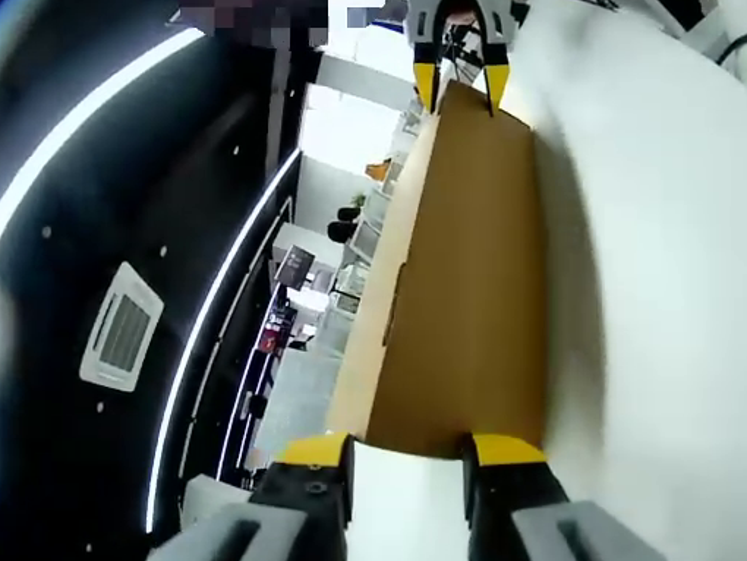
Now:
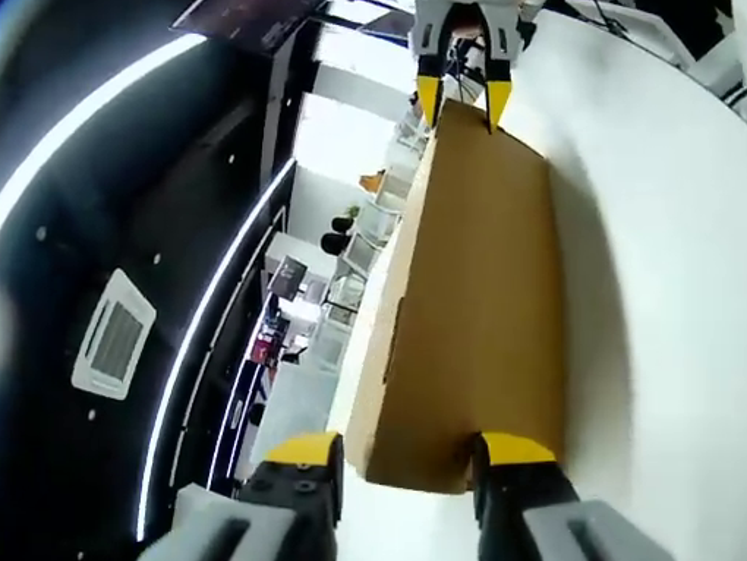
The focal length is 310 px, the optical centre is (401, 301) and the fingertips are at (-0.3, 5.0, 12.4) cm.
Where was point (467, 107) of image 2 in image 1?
[467, 88]
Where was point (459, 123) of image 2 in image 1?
[460, 106]
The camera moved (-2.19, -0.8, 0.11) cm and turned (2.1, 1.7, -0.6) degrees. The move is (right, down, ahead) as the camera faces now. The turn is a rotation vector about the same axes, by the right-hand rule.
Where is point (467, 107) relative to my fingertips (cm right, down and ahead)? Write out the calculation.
In image 1: (467, 88)
Lens distortion: too large to triangulate
Estimated depth ≈ 23.9 cm
Right of the camera ≈ 6.1 cm
Down from the camera ≈ -17.8 cm
From the fingertips = (right, down, depth) − fingertips = (6.1, -17.8, 23.9) − (-0.3, 5.0, 12.4) = (6.4, -22.8, 11.5) cm
Between the fingers? no
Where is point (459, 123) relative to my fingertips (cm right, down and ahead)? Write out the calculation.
In image 1: (460, 106)
Lens distortion: too large to triangulate
Estimated depth ≈ 22.1 cm
Right of the camera ≈ 4.7 cm
Down from the camera ≈ -14.6 cm
From the fingertips = (right, down, depth) − fingertips = (4.7, -14.6, 22.1) − (-0.3, 5.0, 12.4) = (5.0, -19.6, 9.7) cm
Between the fingers? no
